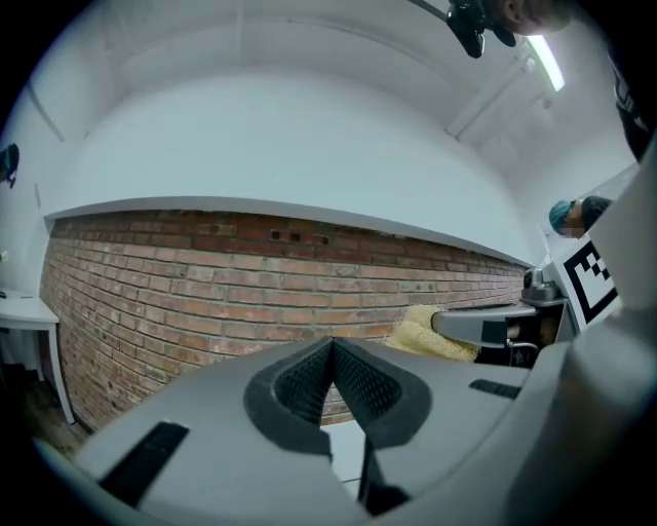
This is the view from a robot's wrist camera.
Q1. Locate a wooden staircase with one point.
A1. I can't tell, because I don't see any wooden staircase.

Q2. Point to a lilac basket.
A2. I can't tell, because I don't see any lilac basket.

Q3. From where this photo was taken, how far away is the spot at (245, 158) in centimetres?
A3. 45.8 cm

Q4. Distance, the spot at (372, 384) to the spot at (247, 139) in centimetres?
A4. 77.4 cm

